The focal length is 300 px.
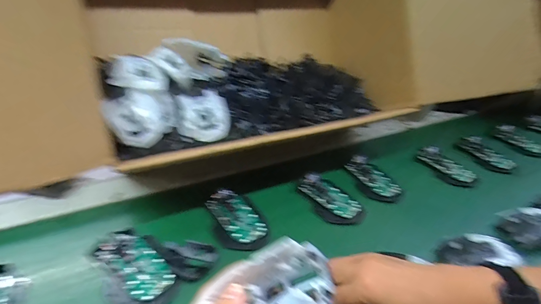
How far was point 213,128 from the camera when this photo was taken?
412 millimetres

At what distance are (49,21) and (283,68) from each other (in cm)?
39.8

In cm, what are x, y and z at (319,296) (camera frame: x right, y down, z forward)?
(4.1, 12.0, 25.0)

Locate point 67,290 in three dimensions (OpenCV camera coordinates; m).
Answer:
(-0.225, 0.153, 0.334)

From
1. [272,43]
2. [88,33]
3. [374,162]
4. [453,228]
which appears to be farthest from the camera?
[272,43]

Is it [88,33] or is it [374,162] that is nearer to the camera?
[88,33]

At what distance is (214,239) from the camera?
0.400 meters

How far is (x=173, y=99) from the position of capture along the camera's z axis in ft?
1.389

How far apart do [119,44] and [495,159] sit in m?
0.782

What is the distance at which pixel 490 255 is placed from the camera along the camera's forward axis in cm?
39.0

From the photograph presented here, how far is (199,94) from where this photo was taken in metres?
0.427

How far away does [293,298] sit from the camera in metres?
0.252

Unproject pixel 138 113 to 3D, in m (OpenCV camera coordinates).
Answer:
(-0.166, -0.048, 0.378)

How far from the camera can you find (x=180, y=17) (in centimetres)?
56.1

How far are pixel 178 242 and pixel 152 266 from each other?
0.144 feet

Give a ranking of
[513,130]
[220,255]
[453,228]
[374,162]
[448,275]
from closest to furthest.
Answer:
[448,275] < [220,255] < [453,228] < [374,162] < [513,130]

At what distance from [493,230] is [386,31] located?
1.300 feet

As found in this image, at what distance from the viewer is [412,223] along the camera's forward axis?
52.4 cm

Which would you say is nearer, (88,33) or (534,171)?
(88,33)

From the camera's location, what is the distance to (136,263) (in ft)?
1.163

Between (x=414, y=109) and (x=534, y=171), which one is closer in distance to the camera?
(x=414, y=109)

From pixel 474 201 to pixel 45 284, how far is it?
2.113ft

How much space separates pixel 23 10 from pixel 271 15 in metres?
0.427
